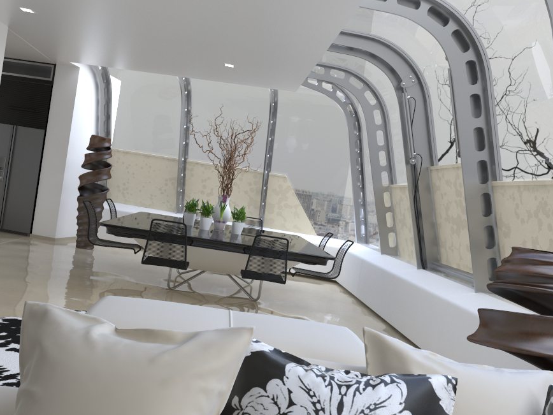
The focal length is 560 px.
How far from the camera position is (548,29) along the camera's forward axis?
4020mm

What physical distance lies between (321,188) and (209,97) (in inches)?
100.0

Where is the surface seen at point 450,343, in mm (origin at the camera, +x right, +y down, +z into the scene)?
(1504, 1182, 4851)

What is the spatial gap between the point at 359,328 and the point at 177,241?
2214 millimetres

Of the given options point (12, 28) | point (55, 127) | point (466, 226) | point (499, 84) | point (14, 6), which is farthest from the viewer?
point (55, 127)

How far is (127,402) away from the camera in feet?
3.86

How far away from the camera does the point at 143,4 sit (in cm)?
541

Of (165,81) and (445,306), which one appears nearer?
(445,306)

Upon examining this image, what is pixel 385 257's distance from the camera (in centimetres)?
788

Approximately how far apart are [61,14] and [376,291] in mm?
4938

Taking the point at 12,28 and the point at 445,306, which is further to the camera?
the point at 12,28

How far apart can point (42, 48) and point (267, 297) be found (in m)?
4.91

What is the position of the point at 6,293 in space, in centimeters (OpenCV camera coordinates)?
(-254, 81, 533)

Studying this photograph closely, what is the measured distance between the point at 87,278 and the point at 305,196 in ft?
15.0

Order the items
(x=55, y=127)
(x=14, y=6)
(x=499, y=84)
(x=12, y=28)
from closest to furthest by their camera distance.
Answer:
1. (x=499, y=84)
2. (x=14, y=6)
3. (x=12, y=28)
4. (x=55, y=127)

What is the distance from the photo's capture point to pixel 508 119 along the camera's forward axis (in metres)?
4.75

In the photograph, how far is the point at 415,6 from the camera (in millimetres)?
5037

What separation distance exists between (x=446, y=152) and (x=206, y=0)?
2958 mm

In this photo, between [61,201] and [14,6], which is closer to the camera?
[14,6]

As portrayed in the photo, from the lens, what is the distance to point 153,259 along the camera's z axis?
5495 mm

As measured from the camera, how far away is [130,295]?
6.11 m

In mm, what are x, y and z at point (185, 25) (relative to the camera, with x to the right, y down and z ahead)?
(-941, -1882, 5914)

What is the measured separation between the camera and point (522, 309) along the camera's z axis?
436cm
